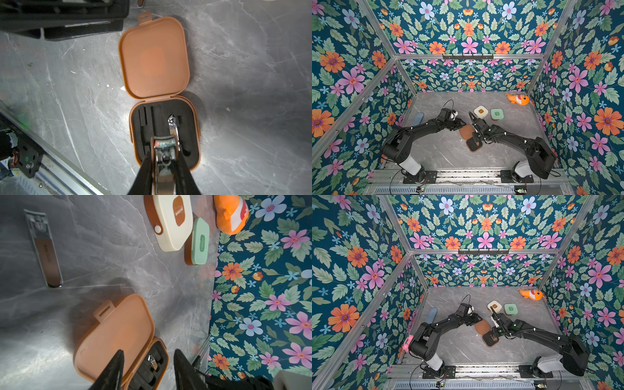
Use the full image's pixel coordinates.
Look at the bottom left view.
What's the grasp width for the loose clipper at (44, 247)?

15 mm

